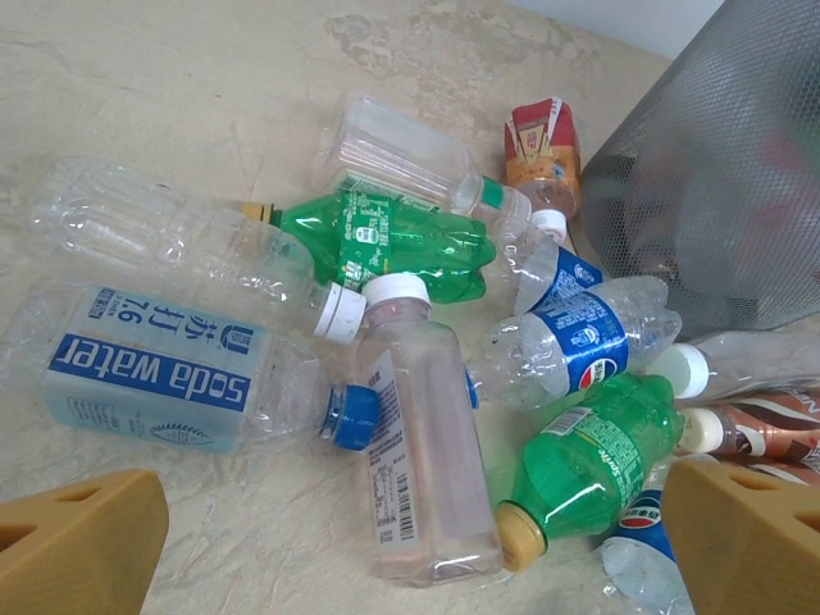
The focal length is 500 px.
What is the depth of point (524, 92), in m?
0.533
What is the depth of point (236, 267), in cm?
24.0
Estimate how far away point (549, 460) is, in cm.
27.3
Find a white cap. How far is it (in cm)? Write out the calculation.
Pixel: (342, 313)
Opposite edges: (332, 339), (350, 290)
Apparent size = √((350 − 332)² + (339 − 290)²) = 52 px
True size ≈ 2.8 cm
Depth = focal length × true size / apparent size = 500 × 2.8 / 52 = 26.9 cm
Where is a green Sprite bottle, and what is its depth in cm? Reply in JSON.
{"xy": [587, 461], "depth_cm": 26.7}
